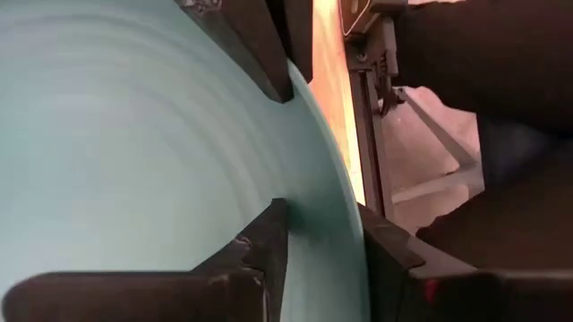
**Question:** Find the distance between the light green plate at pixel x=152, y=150 and the camera. Tell me briefly.
**Answer:** Its depth is about 130 mm.

**Question:** How far should the hand move laterally to line up with the light green plate? Tell me briefly.
**Answer:** Just about 72 mm left.

